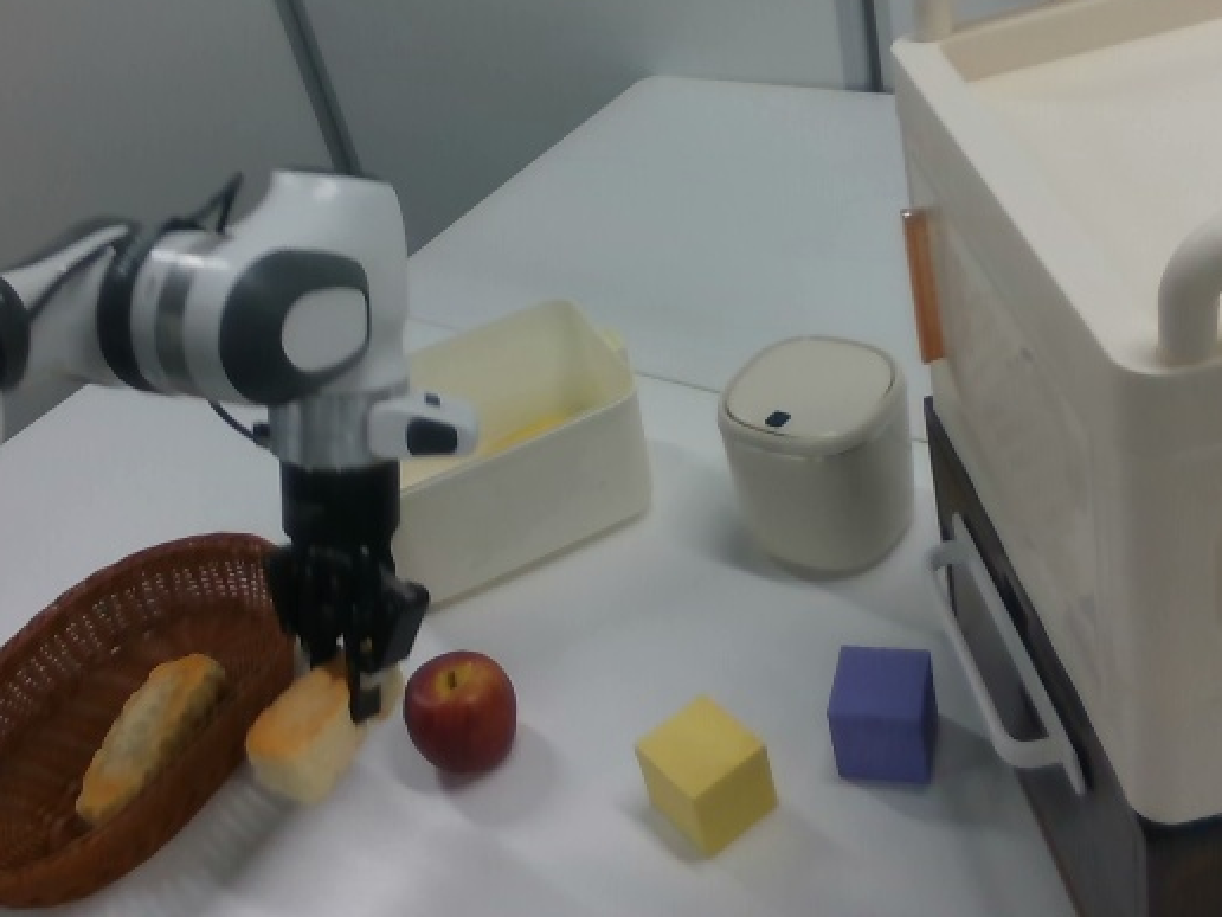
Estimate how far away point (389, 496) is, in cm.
90.6
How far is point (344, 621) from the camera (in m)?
0.91
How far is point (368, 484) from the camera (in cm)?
88.9
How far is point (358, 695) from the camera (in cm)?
93.3
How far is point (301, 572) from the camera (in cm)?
93.0
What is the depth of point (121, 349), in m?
0.80
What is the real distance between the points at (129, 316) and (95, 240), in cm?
6.4
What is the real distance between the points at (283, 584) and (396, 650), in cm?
9.7
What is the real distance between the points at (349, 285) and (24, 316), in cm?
17.3
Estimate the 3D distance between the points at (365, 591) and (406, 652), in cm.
5.0
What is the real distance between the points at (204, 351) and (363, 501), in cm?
16.7
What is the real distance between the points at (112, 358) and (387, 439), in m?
0.17
